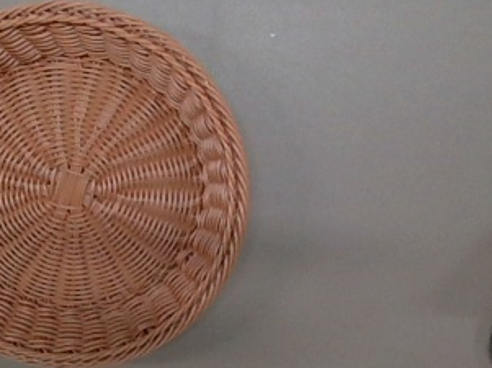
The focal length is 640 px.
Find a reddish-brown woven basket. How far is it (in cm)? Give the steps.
Pixel: (66, 172)
Opposite edges: (20, 359), (108, 8)
Span in the image = √((108 - 20)² + (359 - 8)²) = 362 px
True span ≈ 28.9 cm
Depth = focal length × true span / span in the image = 640 × 28.9 / 362 = 51.1 cm
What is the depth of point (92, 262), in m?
0.558
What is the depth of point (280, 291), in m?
0.578
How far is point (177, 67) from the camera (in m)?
0.486
